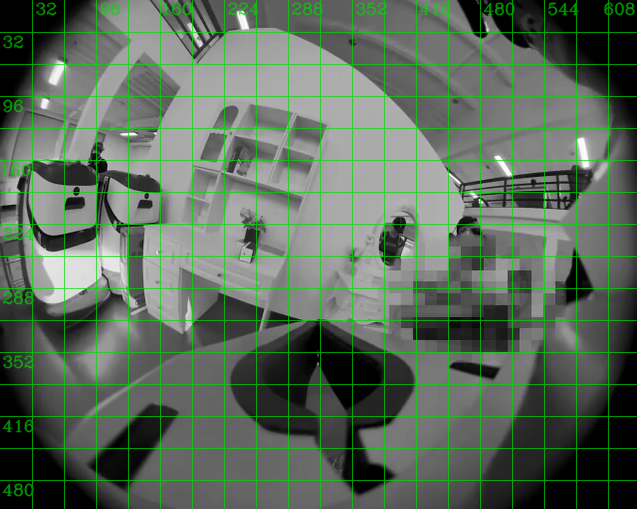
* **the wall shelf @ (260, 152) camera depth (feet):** 4
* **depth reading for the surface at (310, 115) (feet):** 4
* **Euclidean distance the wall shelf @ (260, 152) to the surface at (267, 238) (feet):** 3
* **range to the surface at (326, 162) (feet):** 4
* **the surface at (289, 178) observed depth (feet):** 4
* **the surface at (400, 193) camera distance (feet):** 5
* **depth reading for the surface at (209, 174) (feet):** 4
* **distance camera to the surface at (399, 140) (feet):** 4
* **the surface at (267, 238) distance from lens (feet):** 4
